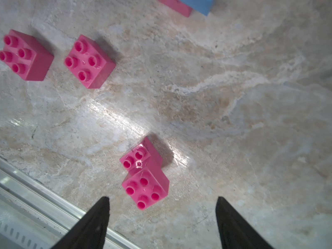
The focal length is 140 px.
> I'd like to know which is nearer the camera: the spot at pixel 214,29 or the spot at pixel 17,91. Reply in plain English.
In the comparison between the spot at pixel 214,29 and the spot at pixel 17,91, the closer to the camera is the spot at pixel 214,29.
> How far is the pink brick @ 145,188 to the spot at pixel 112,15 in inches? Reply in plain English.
Between the pink brick @ 145,188 and the spot at pixel 112,15, the distance is 6.0 in.
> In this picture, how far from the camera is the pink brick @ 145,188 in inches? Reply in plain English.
The pink brick @ 145,188 sits 4.9 in from the camera.
